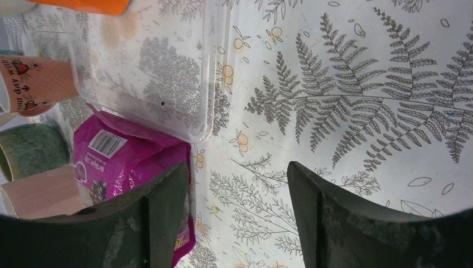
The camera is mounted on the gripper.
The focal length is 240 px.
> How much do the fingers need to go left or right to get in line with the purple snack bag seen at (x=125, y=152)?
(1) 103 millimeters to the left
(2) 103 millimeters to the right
(1) 103 millimeters to the left
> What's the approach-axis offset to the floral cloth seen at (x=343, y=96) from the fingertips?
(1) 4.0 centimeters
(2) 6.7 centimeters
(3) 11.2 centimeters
(1) 4.0 centimeters
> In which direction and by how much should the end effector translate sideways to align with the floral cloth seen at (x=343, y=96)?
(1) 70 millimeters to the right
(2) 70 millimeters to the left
(1) 70 millimeters to the right
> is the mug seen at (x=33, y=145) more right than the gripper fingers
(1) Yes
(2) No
(2) No
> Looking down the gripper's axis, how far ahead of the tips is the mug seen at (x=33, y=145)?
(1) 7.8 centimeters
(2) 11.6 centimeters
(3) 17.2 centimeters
(3) 17.2 centimeters
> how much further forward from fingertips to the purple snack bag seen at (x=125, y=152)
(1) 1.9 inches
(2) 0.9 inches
(1) 1.9 inches
